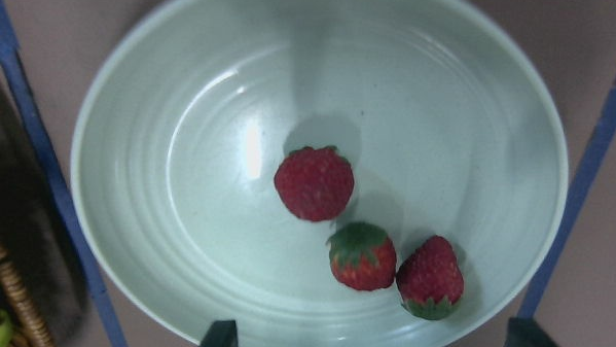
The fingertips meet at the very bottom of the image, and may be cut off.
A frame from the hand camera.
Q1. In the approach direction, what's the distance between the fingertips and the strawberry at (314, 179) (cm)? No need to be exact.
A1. about 3 centimeters

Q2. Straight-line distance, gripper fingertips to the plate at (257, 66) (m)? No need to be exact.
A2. about 0.10 meters

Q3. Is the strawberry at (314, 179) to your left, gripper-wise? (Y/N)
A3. Y

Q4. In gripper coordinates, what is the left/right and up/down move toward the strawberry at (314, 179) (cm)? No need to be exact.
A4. left by 2 centimeters; up by 5 centimeters

